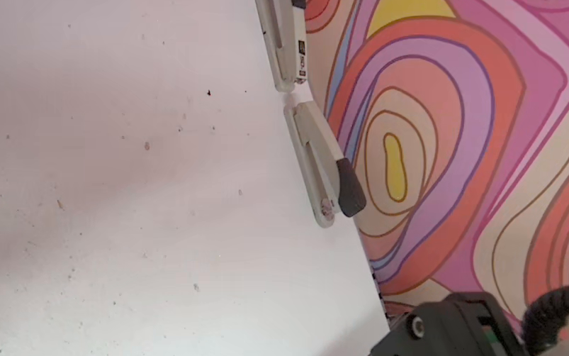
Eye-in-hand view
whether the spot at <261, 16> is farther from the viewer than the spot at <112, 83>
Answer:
yes
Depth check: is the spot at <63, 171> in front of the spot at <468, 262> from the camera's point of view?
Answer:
yes
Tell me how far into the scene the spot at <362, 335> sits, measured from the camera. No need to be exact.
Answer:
646 millimetres
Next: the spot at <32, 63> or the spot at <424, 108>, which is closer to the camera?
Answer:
the spot at <32, 63>
